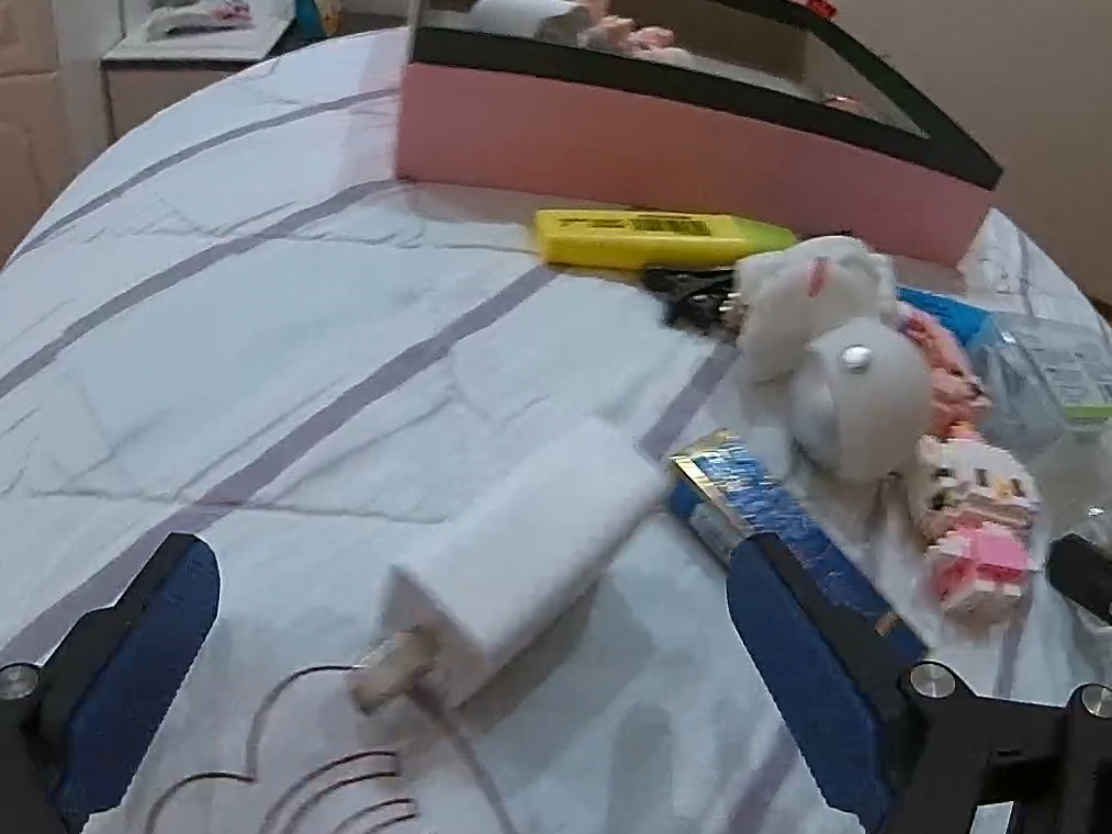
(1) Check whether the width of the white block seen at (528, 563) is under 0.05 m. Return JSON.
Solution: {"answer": true}
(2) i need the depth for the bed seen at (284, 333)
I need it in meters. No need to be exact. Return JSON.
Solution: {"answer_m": 0.17}
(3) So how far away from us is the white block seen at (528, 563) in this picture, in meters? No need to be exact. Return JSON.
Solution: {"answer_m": 0.10}
